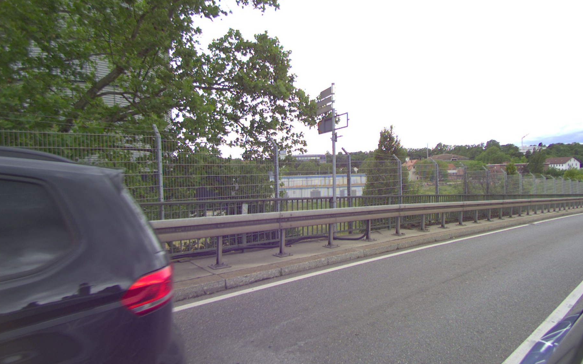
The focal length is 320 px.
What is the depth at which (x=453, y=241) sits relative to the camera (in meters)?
8.47

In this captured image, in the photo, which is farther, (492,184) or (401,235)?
(492,184)

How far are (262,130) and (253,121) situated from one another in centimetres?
162

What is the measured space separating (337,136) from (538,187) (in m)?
18.7

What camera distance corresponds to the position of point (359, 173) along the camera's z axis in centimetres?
892

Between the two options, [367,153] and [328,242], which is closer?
[367,153]

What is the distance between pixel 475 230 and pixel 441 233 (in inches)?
88.3

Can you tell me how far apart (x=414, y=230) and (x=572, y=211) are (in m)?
16.4

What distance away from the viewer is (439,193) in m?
11.3

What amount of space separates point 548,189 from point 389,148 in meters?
14.7

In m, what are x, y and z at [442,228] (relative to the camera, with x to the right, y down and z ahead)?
(4.54, 1.36, 9.67)

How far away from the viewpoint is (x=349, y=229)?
821 cm

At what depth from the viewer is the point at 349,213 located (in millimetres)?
7185

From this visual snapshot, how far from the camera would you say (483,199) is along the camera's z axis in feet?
45.2

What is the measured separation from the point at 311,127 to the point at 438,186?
17.3ft

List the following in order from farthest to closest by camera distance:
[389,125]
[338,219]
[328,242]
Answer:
1. [328,242]
2. [389,125]
3. [338,219]

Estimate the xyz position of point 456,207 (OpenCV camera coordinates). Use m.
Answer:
(5.40, 0.80, 10.51)

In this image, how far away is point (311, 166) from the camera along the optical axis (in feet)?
25.2

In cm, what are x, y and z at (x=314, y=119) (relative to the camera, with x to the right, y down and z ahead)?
(81, -214, 1131)

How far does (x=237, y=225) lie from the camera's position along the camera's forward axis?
17.4 ft

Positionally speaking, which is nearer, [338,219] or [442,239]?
[338,219]

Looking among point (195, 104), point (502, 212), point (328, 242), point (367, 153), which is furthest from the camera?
point (328, 242)

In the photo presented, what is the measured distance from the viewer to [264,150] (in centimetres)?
1229
